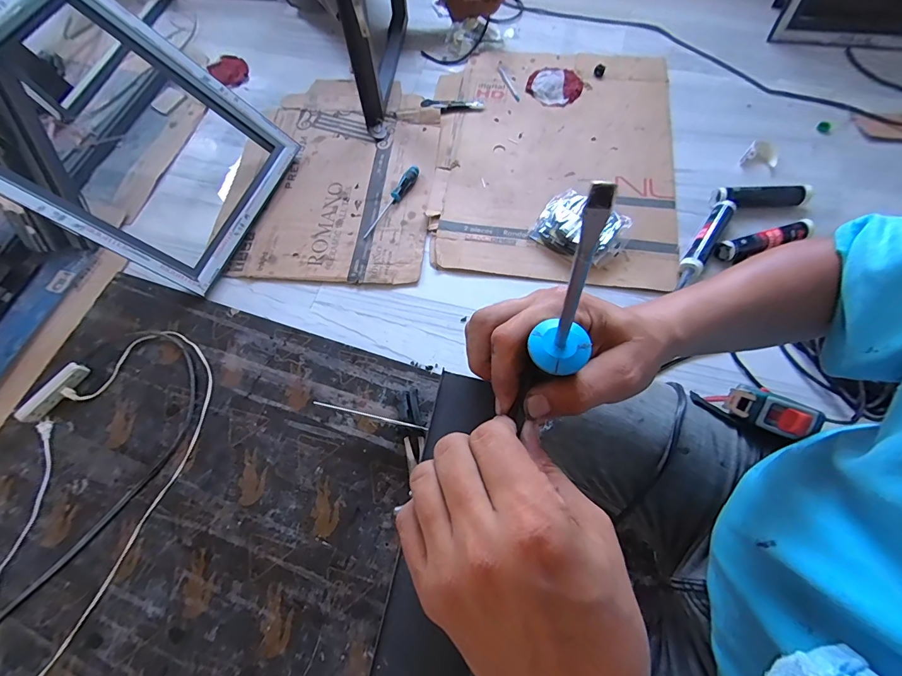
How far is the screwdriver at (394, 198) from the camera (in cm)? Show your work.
Edges: (414, 165), (364, 240)
Actual size across the view ≈ 24.1 cm
Size in the image = √((414 - 364)² + (240 - 165)²) = 90 px
Focal length ≈ 390 px
Depth = focal length × actual size / size in the image = 390 × 24.1 / 90 = 104.4 cm
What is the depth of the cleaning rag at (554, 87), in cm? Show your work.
Edges: (525, 86), (584, 88)
Actual size across the view ≈ 17.5 cm
Size in the image = √((584 - 525)² + (88 - 86)²) = 59 px
Depth = focal length × actual size / size in the image = 390 × 17.5 / 59 = 115.7 cm
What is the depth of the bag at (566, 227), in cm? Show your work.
Edges: (543, 208), (622, 248)
Actual size across the view ≈ 21.7 cm
Size in the image = √((622 - 543)² + (248 - 208)²) = 89 px
Depth = focal length × actual size / size in the image = 390 × 21.7 / 89 = 95.1 cm
